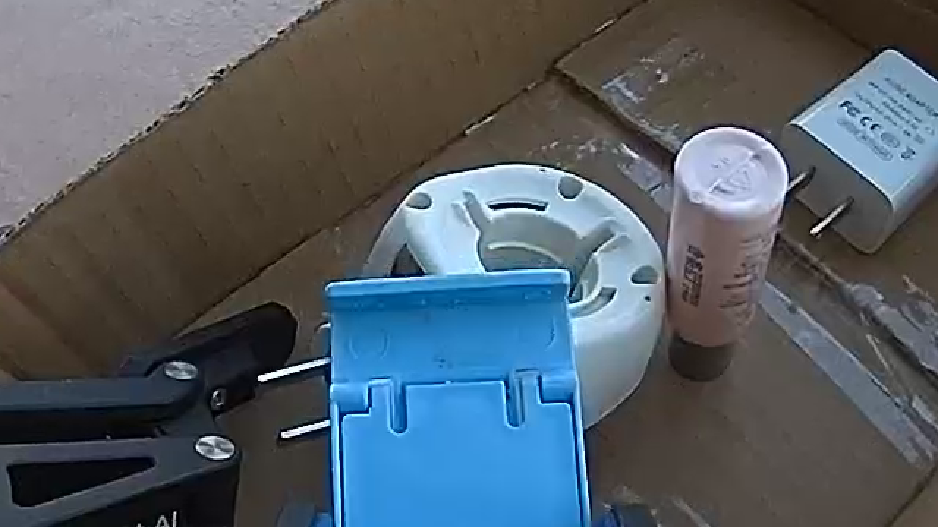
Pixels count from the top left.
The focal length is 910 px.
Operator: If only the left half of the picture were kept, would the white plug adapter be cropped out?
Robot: yes
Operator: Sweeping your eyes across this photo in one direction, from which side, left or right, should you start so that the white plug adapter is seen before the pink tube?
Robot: right
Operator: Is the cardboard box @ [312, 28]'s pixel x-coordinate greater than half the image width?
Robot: no
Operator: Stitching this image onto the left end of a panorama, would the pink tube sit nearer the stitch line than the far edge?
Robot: yes
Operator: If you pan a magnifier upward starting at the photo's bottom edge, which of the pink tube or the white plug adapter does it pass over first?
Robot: the pink tube
